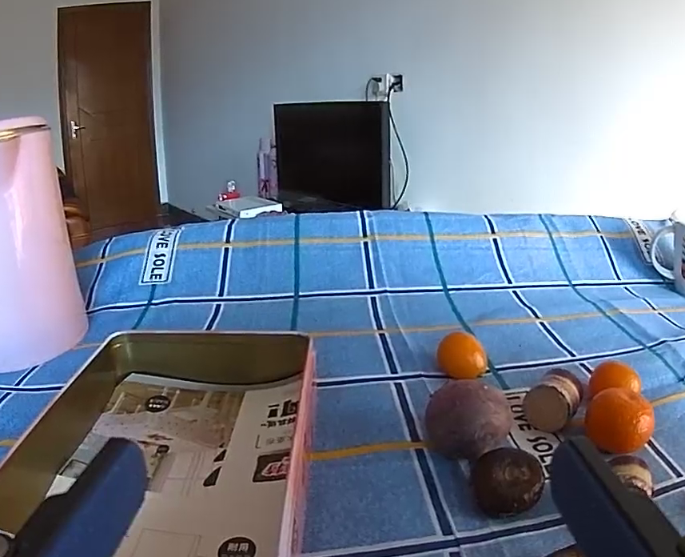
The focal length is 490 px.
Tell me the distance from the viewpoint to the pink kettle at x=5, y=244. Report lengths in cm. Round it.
About 34 cm
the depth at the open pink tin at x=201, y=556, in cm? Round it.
About 20 cm
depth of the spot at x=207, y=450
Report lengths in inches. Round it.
About 11 in
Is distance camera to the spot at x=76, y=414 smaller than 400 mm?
Yes
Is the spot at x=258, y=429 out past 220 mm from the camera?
Yes
